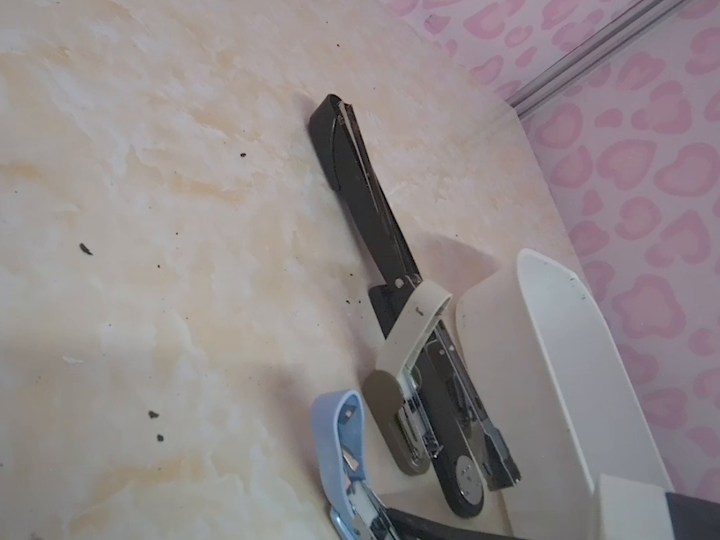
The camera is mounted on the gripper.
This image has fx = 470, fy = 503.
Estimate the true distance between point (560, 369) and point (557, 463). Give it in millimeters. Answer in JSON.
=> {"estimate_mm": 174}
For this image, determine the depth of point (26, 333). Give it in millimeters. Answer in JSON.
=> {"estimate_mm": 159}
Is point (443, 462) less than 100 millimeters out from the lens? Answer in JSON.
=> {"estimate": false}
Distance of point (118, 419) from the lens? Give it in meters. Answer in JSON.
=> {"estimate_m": 0.172}
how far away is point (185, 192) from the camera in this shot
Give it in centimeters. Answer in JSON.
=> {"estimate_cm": 24.8}
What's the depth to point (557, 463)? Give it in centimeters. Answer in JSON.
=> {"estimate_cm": 32.8}
